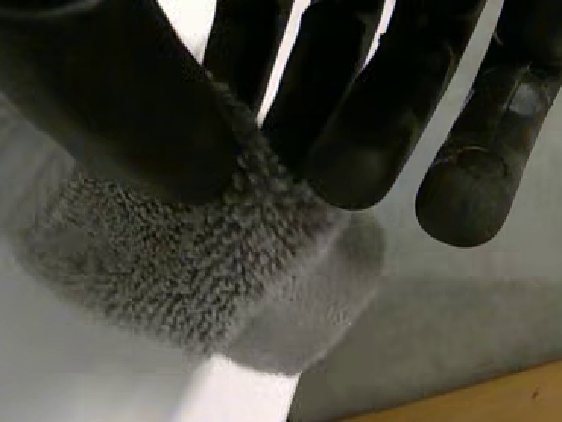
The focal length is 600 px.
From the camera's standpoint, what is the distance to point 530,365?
3.025ft

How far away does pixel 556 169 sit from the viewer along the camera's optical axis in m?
0.730

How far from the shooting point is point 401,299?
926 millimetres

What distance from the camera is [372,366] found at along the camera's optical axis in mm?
1036

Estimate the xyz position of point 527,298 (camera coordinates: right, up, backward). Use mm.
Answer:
(353, -125, -854)

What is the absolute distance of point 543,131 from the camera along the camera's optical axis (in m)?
0.709

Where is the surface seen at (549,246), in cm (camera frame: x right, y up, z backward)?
(35.5, -4.8, -79.4)

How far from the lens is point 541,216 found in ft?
2.533

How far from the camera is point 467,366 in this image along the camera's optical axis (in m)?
0.966

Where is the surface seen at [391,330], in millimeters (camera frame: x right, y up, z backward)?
(180, -195, -970)

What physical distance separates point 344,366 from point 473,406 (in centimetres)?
23.5

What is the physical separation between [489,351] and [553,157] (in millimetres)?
355

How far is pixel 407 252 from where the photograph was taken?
87.0cm

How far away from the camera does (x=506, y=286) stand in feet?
2.795
